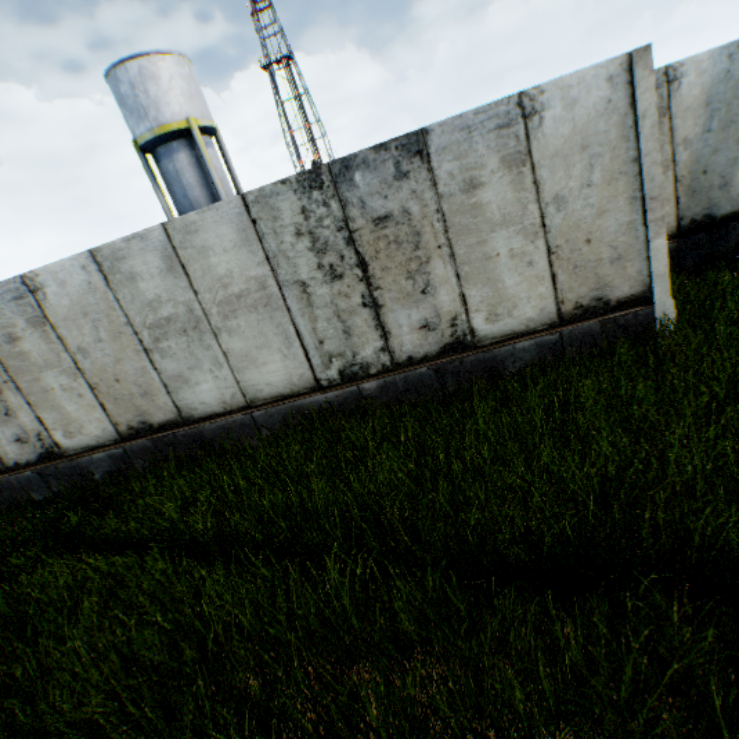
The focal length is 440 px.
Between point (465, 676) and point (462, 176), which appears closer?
point (465, 676)

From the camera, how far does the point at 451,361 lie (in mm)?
6502

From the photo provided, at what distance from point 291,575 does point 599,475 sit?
294 centimetres

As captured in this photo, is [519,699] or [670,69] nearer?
[519,699]

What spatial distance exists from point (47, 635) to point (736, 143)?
12324 millimetres

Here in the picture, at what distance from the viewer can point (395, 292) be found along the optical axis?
6273 mm

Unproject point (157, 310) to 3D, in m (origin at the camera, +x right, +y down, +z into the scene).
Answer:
(-3.16, -0.87, 6.79)

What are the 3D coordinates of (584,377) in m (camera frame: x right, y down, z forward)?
(2.84, 0.10, 5.70)

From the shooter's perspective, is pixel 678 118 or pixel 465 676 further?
pixel 678 118

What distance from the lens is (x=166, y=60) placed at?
71.7 ft

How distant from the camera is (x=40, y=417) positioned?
7.75 m

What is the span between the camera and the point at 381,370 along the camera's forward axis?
6.72 metres

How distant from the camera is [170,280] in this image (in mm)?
6595

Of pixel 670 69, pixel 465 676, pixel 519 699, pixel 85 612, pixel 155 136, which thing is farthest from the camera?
pixel 155 136

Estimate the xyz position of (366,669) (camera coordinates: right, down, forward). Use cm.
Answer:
(-2, 208, 301)

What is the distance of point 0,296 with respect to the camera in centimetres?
701

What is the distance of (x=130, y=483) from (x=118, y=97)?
75.1 feet

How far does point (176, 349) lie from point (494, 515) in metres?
5.41

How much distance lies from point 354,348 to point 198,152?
21582mm

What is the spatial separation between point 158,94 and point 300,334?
2158cm

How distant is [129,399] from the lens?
7.42 metres

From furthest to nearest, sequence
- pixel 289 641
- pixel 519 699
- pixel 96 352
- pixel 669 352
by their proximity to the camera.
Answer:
pixel 96 352, pixel 669 352, pixel 289 641, pixel 519 699

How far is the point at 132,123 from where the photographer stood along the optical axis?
22633 mm
